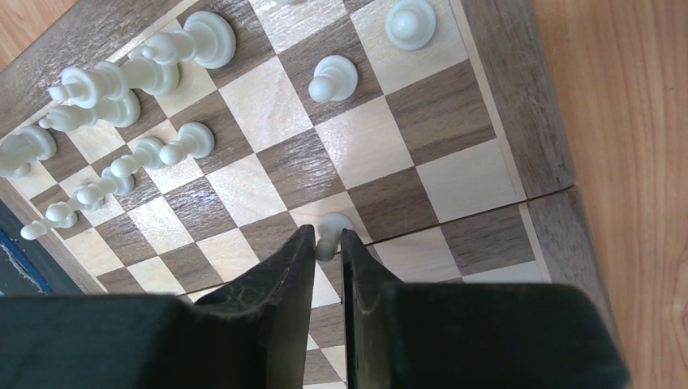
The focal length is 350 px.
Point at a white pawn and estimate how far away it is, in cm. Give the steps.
Pixel: (194, 143)
Edges: (162, 148), (213, 136)
Span in pixels = sqrt((213 - 162)^2 + (148 - 136)^2) = 52 px
True span ≈ 2.2 cm
Depth = focal length * true span / span in pixels = 350 * 2.2 / 52 = 14.8 cm
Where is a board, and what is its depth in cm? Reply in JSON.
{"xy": [433, 157], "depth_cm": 13.3}
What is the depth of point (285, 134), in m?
0.143
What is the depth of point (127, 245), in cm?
20.0
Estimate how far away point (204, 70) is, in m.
0.140
